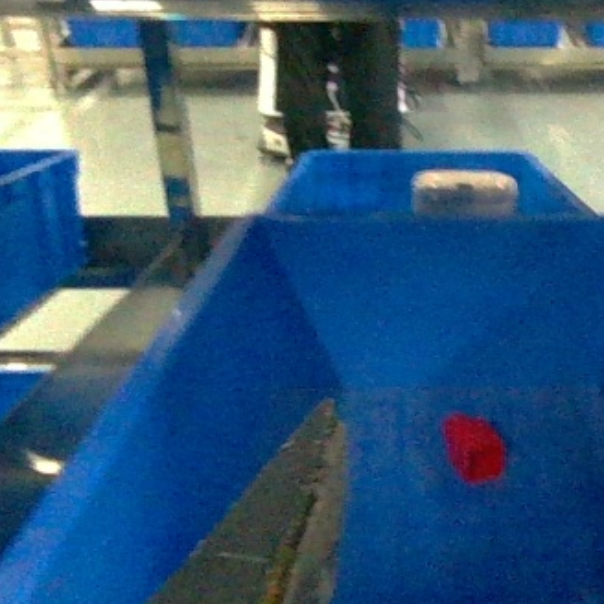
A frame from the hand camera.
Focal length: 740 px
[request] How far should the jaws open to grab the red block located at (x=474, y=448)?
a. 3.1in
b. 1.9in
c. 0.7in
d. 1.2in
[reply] b. 1.9in
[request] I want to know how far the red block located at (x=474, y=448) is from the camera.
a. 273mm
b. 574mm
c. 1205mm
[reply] b. 574mm
